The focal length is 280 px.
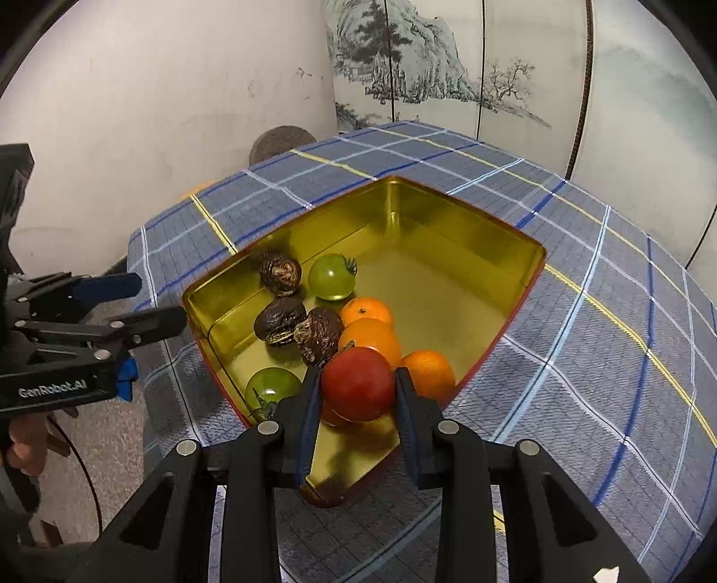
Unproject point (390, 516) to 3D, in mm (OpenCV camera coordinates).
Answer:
(19, 118, 120)

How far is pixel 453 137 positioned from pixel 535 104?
0.464 metres

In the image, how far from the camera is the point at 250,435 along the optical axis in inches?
2.79

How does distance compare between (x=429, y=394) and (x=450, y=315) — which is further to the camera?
(x=450, y=315)

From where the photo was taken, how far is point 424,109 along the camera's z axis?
40.54 inches

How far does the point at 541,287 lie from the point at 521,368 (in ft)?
0.315

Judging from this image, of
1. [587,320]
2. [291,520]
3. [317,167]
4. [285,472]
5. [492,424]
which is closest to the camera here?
[285,472]

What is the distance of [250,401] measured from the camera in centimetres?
13.9

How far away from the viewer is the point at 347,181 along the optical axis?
0.365 metres

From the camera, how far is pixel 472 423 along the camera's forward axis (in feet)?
0.493

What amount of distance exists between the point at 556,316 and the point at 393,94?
139.6 cm

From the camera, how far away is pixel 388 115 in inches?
47.32

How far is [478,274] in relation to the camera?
0.230 metres

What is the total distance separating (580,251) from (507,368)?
214mm

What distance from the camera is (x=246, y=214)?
33.2 cm

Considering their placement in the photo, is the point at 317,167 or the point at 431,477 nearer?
the point at 431,477

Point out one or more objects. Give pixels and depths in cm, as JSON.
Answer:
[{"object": "gold tin", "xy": [493, 233], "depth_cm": 21.6}]

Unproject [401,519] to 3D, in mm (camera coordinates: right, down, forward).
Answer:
(25, 120, 118)
